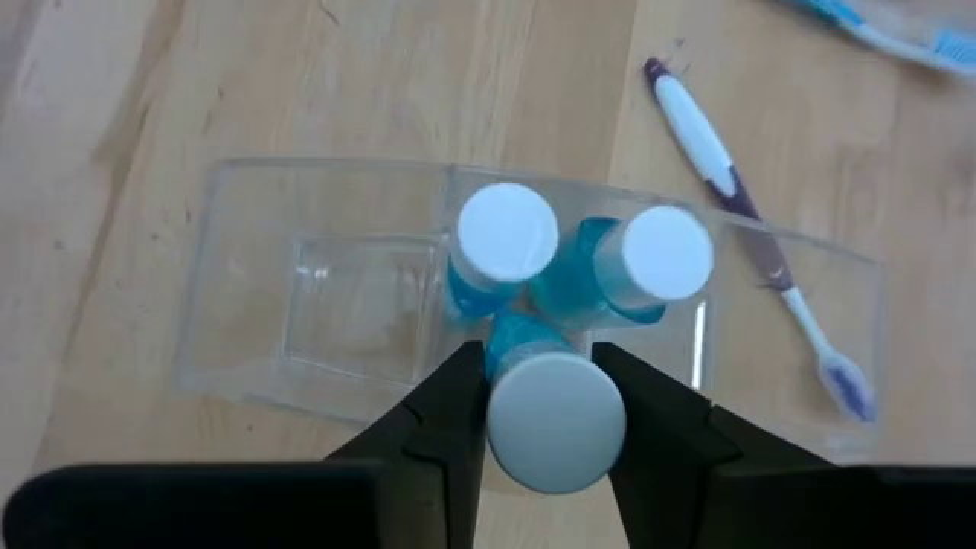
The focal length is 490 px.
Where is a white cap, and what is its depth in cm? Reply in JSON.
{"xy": [557, 417], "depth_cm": 7.7}
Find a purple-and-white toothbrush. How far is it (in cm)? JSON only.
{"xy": [842, 375], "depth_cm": 21.5}
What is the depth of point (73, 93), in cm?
18.6
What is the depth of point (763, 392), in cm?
21.4
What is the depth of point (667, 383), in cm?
8.2
